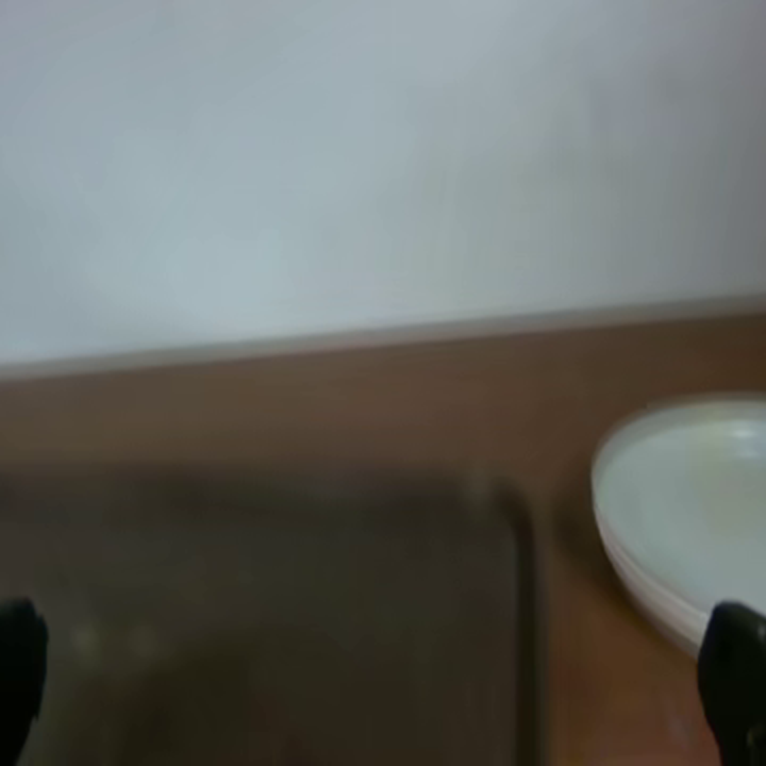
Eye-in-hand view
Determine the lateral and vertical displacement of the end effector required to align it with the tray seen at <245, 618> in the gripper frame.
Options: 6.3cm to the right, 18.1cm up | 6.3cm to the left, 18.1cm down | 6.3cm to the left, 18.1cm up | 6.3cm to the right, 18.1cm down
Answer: 6.3cm to the left, 18.1cm down
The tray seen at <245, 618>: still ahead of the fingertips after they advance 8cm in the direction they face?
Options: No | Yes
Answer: Yes
